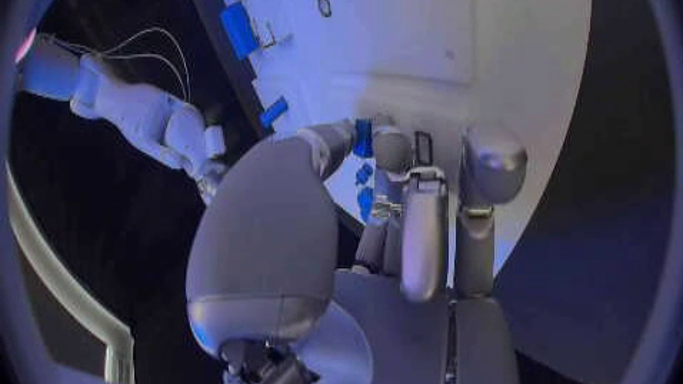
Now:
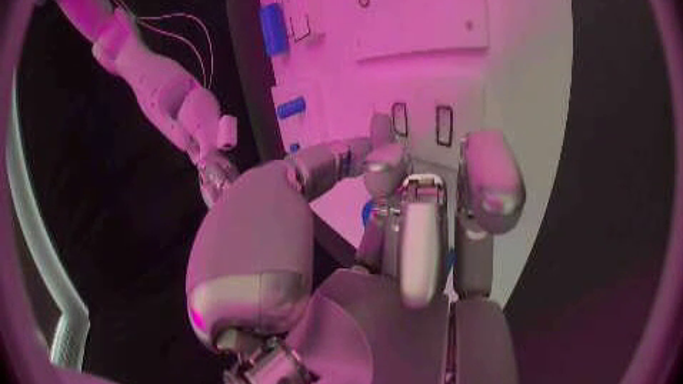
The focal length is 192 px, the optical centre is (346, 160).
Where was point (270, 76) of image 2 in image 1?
[249, 70]
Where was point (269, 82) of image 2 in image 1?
[249, 76]
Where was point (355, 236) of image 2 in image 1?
[357, 213]
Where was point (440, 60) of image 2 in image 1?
[419, 81]
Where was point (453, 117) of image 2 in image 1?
[436, 140]
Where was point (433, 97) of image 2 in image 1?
[414, 118]
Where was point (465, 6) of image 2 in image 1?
[447, 25]
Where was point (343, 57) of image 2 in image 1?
[315, 64]
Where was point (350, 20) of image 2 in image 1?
[315, 28]
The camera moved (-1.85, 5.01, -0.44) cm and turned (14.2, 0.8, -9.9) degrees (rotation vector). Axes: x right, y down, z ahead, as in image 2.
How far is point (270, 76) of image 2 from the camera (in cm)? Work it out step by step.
Match in image 1: (249, 70)
Lens distortion: too large to triangulate
Depth ≈ 35.5 cm
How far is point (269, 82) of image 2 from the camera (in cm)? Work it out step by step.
Match in image 1: (249, 76)
Lens distortion: too large to triangulate
Depth ≈ 36.9 cm
